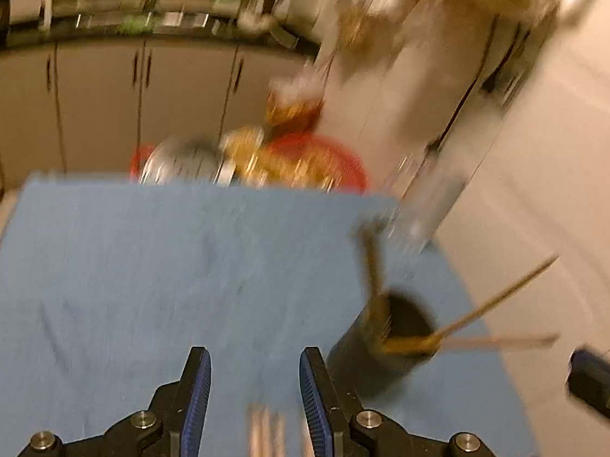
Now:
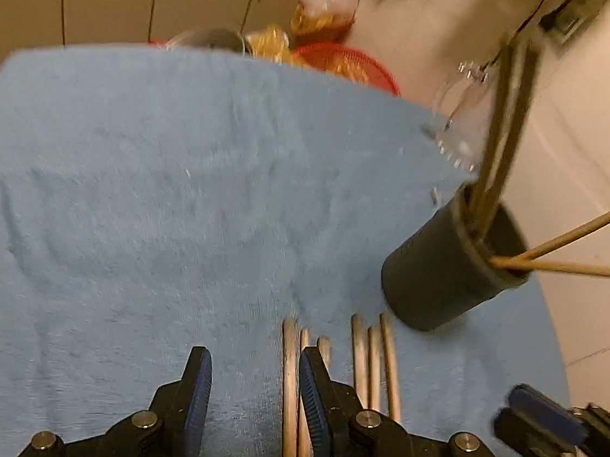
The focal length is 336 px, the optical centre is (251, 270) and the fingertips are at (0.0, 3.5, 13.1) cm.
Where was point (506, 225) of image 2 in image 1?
[413, 314]
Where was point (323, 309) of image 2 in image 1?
[279, 393]
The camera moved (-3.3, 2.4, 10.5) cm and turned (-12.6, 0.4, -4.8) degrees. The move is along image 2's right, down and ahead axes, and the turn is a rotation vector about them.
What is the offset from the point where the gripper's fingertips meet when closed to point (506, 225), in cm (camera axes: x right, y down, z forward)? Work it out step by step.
Same point in image 1: (413, 314)
Lens distortion: too large to triangulate
Depth by eye ≈ 20.0 cm
Right of the camera ≈ 19.4 cm
Down from the camera ≈ -3.5 cm
From the fingertips = (right, down, depth) - fingertips = (19.4, -3.5, 20.0) - (0.0, 3.5, 13.1) = (19.4, -7.0, 6.9) cm
Would closing now pinch that exact spot? no
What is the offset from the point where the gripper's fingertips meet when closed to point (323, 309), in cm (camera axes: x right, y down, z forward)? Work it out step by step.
Same point in image 1: (279, 393)
Lens distortion: small
Corrected for the turn = (279, 393) rotated by (12.6, -0.4, 4.8) degrees = (268, 316)
Shift in x = 268 - 323 = -55 px
Pixels from centre = 268 - 251 = 17 px
Depth = (focal length × move right - pixels from centre × move ahead) / shift = (336 × (-3.3) - 17 × 10.5) / (-55) = (-1108.8 - 178.5) / (-55) = -1287.3 / (-55) = 23.4 cm
Right of the camera = (x - centre x) × depth / focal length = (323 - 251) × 23.4 / 336 = 5.0 cm
Down from the camera = (y - centre y) × depth / focal length = (309 - 270) × 23.4 / 336 = 2.7 cm
From the fingertips = (right, down, depth) - fingertips = (5.0, 2.7, 23.4) - (0.0, 3.5, 13.1) = (5.0, -0.8, 10.3) cm
Would closing now pinch that exact spot? no
